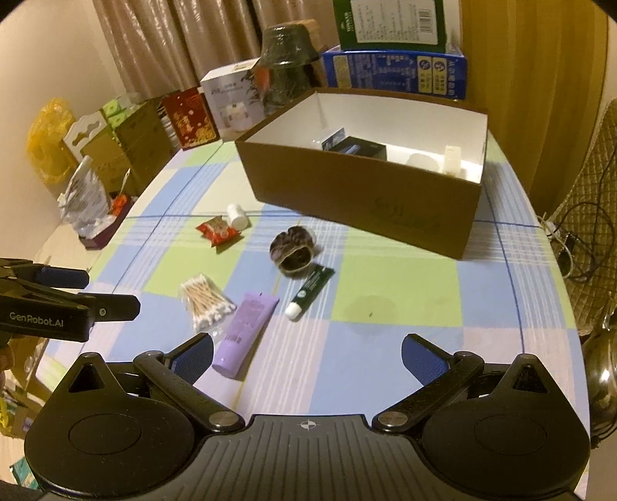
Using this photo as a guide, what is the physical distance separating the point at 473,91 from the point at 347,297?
677 millimetres

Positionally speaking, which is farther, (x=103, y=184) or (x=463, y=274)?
(x=103, y=184)

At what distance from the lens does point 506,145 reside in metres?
0.65

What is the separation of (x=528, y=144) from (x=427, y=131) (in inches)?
19.32

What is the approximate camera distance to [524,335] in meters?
0.25

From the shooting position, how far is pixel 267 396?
0.27 m

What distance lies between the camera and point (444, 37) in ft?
1.13

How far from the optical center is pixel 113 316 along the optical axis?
161mm

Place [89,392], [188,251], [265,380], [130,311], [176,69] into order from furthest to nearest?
1. [176,69]
2. [188,251]
3. [265,380]
4. [130,311]
5. [89,392]

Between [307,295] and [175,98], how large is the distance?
58.7 centimetres

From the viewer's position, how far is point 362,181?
12.78 inches

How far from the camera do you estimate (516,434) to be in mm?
42

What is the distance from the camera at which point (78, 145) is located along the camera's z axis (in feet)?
3.46

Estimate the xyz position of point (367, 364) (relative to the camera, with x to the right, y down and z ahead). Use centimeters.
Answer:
(6.0, 9.7, 27.3)

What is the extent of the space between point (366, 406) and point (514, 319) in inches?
7.64

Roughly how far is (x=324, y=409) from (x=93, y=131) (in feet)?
5.73

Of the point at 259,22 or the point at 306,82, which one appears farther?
the point at 259,22

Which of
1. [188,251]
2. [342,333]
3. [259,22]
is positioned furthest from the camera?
[259,22]

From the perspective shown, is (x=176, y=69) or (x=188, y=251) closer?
(x=188, y=251)

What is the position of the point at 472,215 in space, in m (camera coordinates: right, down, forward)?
(0.178, -0.056, 0.271)

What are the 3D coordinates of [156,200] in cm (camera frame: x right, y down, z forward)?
(-32.9, -14.7, 55.9)

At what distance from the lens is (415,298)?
310 millimetres

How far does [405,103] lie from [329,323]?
0.40 metres
